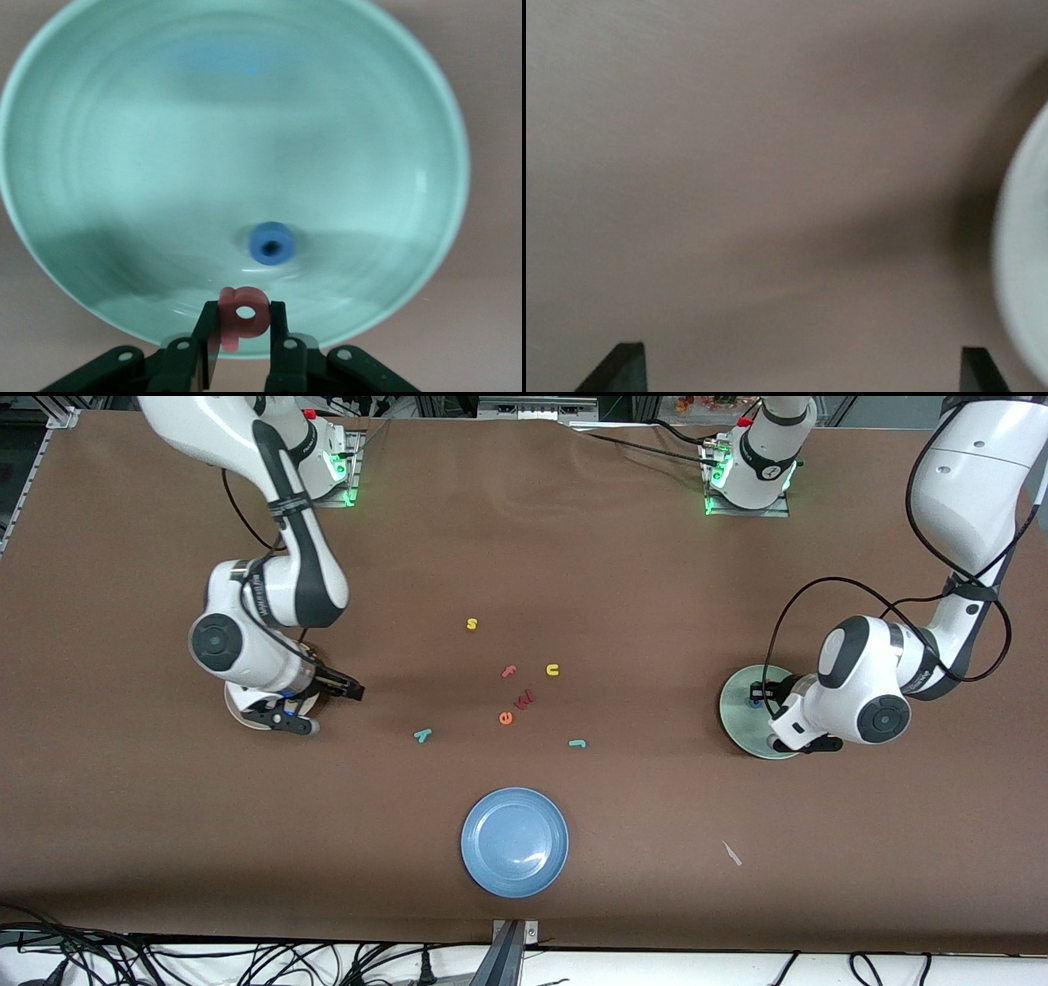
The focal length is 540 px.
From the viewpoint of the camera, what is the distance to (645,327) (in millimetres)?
268

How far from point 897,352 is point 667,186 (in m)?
0.134

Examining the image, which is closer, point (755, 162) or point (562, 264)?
point (755, 162)

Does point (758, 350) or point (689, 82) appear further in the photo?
point (758, 350)

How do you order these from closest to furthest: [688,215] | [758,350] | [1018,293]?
[1018,293] → [688,215] → [758,350]

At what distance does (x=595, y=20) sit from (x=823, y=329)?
0.556 feet

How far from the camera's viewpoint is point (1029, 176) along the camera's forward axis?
0.209m

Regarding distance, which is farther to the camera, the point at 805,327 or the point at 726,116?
the point at 805,327

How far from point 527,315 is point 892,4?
223 mm

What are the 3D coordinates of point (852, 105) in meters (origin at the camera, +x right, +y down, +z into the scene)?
(0.028, -0.038, 0.221)

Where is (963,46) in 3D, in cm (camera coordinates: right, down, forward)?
(7.1, -6.1, 20.7)

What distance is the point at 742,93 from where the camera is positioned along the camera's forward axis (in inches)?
8.85

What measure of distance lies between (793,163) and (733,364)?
10.8 cm

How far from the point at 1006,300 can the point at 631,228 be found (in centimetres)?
16.7

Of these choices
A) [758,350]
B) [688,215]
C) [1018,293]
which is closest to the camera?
[1018,293]

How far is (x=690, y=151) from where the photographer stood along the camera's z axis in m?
0.236

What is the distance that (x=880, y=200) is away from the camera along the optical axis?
0.766 feet

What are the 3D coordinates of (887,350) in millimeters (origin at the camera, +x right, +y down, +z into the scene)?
(49, 74, 258)

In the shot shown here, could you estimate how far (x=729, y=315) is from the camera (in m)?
0.261

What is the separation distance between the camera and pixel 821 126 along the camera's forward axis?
225 millimetres

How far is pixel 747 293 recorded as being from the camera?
25.6 cm

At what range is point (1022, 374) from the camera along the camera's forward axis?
0.837 ft

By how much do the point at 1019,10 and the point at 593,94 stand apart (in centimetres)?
17.9
